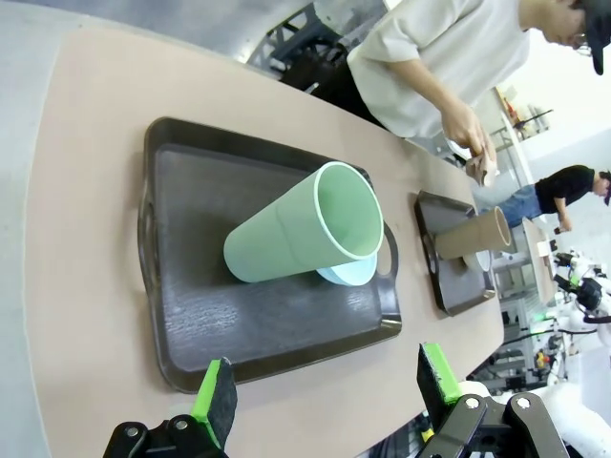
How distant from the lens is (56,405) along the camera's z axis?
21.1 cm

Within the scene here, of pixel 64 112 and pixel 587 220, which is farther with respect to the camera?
pixel 587 220

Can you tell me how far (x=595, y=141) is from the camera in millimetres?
2970

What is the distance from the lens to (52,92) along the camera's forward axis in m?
0.272

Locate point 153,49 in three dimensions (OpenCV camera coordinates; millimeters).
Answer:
(-197, -239, 375)

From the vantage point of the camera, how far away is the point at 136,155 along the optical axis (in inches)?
13.05

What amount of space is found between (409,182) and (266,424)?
0.588m

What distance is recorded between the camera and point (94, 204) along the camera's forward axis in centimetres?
28.7

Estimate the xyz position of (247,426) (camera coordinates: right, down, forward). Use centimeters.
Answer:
(-6.2, 20.7, 33.1)

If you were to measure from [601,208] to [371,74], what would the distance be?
13.946 feet

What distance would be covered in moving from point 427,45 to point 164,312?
28.41 inches

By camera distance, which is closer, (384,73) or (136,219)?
(136,219)

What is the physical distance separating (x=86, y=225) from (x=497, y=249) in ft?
2.370

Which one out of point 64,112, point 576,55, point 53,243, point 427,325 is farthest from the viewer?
point 576,55

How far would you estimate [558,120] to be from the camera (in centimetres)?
336.8

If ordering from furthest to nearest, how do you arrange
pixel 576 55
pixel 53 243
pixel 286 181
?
pixel 576 55, pixel 286 181, pixel 53 243

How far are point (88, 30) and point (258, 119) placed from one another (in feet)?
0.885

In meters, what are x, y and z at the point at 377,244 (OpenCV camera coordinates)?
(0.062, 0.009, 0.295)

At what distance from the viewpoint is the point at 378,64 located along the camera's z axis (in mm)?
729

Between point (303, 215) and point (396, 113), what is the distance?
0.638 m

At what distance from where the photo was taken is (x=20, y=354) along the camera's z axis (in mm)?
721

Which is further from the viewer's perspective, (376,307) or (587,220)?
(587,220)

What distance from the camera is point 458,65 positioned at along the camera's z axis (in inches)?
26.83
